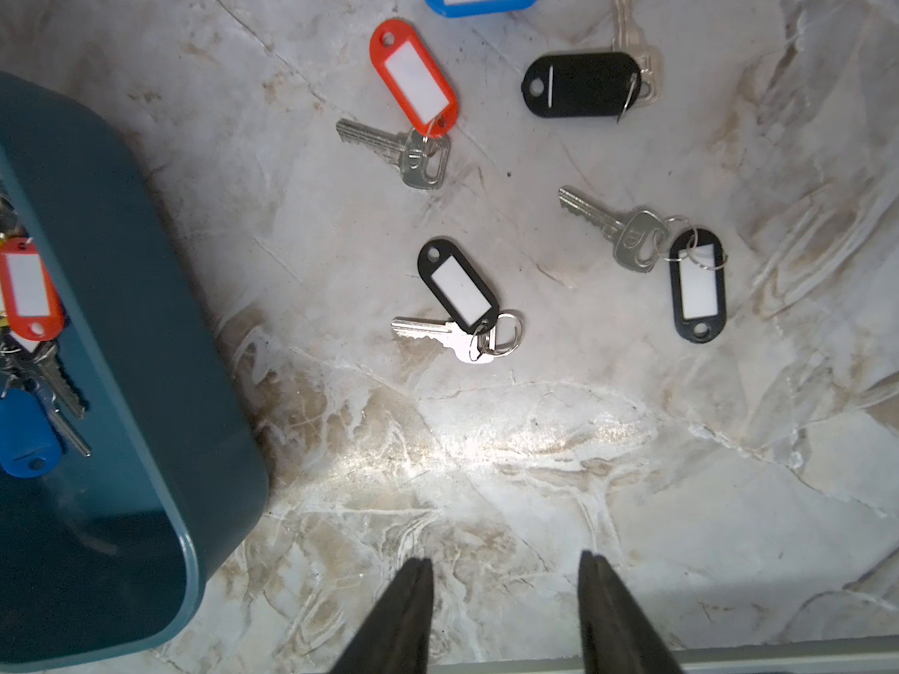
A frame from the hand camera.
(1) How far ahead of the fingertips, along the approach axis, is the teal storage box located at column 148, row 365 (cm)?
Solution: The along-axis distance from the fingertips to the teal storage box works out to 7.9 centimetres.
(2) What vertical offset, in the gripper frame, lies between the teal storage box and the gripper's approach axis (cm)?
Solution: In the wrist view, the vertical jog that puts the tool tip in line with the teal storage box is 1.0 centimetres up.
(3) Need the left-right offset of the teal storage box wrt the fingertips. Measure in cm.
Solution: Relative to the jaws, the side-to-side position of the teal storage box is 14.7 centimetres left.
